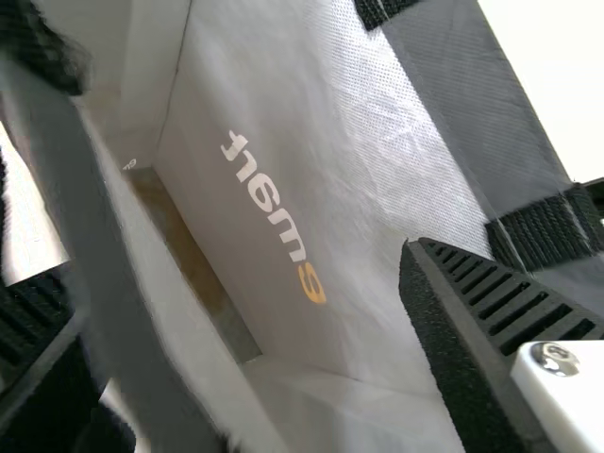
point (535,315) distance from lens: 3.0 inches.
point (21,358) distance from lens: 2.6 inches.
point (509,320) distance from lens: 3.1 inches.
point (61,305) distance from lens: 3.2 inches.
